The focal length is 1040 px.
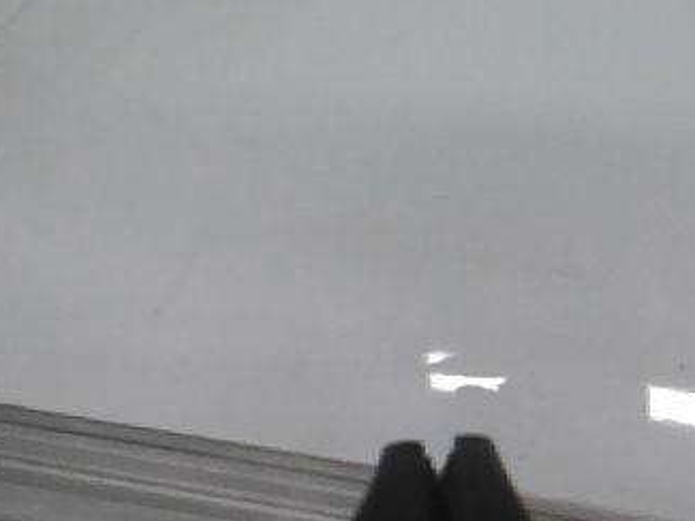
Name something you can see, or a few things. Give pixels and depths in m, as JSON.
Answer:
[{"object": "rail", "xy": [28, 468], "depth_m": 0.165}]

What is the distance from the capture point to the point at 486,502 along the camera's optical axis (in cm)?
9.5

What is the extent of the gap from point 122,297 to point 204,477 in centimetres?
3.2

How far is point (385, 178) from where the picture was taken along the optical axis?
0.17 m

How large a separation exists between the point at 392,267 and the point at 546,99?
36 mm

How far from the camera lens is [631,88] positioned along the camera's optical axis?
16.0 cm

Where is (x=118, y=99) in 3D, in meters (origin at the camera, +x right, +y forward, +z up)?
(-0.037, 0.174, 0.026)

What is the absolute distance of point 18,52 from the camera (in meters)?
0.18

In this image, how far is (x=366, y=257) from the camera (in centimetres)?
16.6

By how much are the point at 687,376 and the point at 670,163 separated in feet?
0.11

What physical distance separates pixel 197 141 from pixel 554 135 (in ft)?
0.19

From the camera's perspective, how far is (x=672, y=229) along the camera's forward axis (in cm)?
15.9

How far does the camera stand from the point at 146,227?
0.17 metres

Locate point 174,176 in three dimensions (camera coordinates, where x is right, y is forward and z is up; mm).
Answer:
(-28, 172, 14)

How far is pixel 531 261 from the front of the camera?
0.16m
